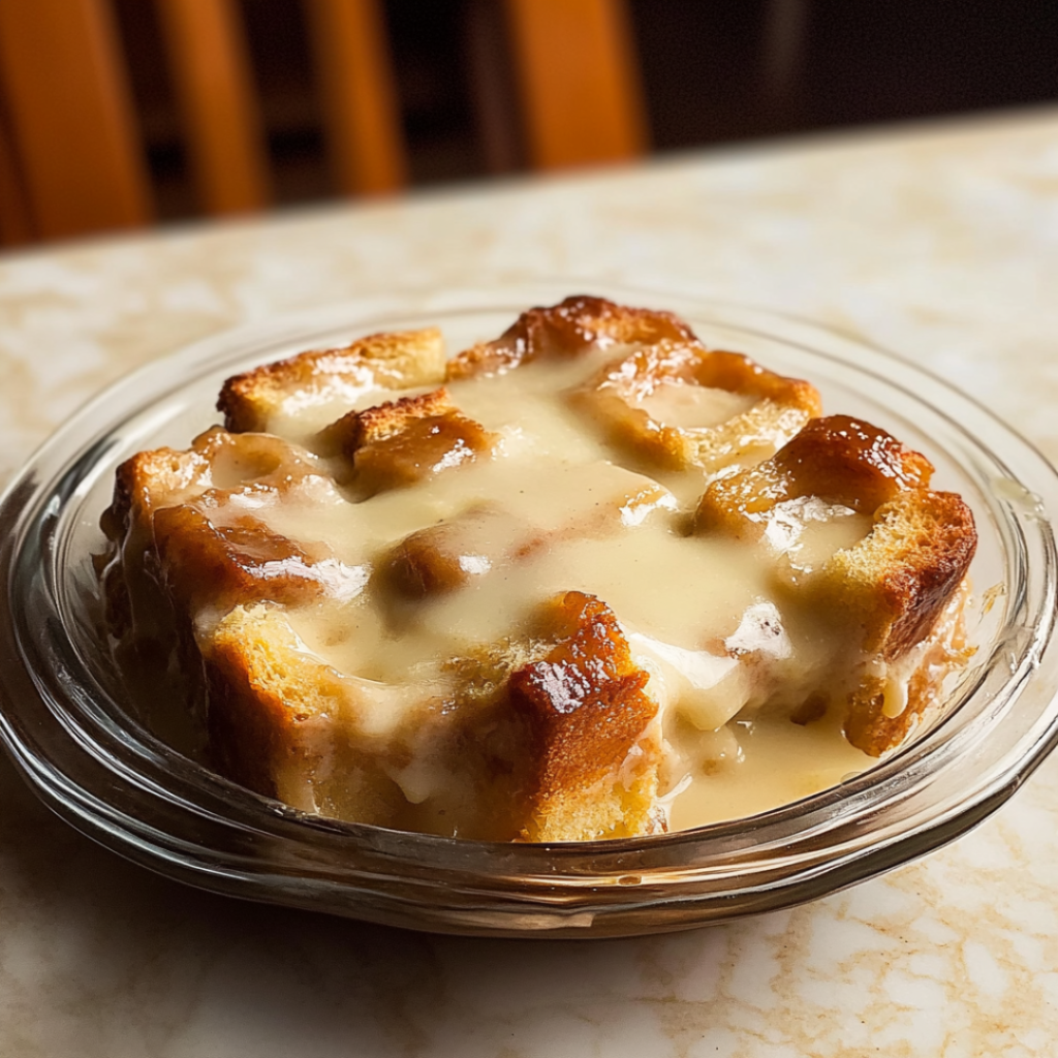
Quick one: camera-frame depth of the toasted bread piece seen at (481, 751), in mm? 376 mm
